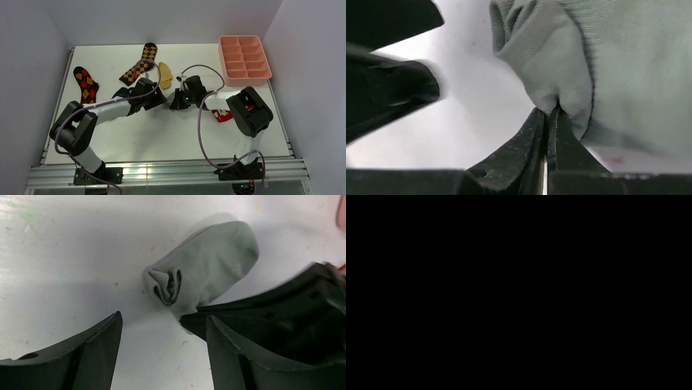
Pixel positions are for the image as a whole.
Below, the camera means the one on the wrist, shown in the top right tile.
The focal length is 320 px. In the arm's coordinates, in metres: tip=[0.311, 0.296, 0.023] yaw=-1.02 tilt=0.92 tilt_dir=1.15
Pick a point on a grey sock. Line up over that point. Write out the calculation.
Grey sock: at (676, 45)
Spot straight below the gripper: (561, 110)
Gap right in the image ~ 0.055 m
Gap up in the image ~ 0.034 m
Image right, in the arm's axes = (cos(yaw), sin(yaw)) = (cos(-1.02), sin(-1.02)) = (0.523, -0.852)
Image up, in the arm's axes = (-sin(yaw), cos(yaw)) = (0.852, 0.523)
Move = gap right * image right + gap up * image up = 0.055 * (0.523, -0.852) + 0.034 * (0.852, 0.523) = (0.058, -0.029) m
Goal = tip + move = (0.311, 0.296) + (0.058, -0.029) = (0.369, 0.267) m
Length of the move = sqrt(0.058**2 + (-0.029)**2) = 0.065 m
Lined up already (within 0.02 m)? 0.065 >= 0.02, so no
